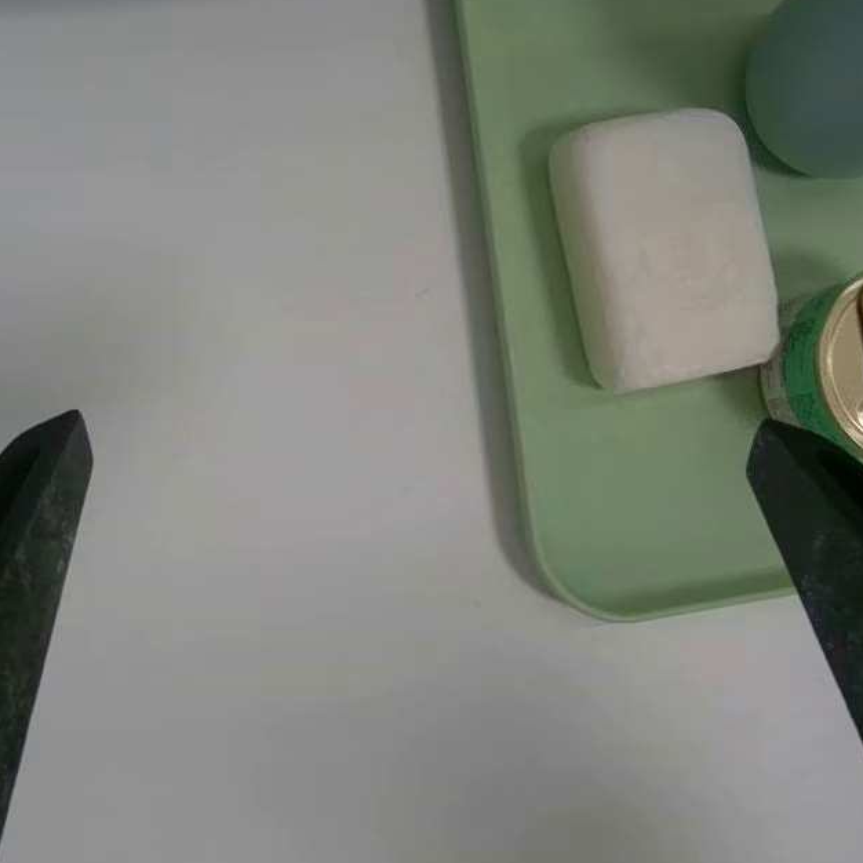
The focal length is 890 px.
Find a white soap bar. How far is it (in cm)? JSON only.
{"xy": [652, 173], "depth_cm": 27.8}
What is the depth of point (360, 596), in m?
0.292
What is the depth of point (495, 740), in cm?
29.7
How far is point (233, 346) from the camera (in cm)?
28.7
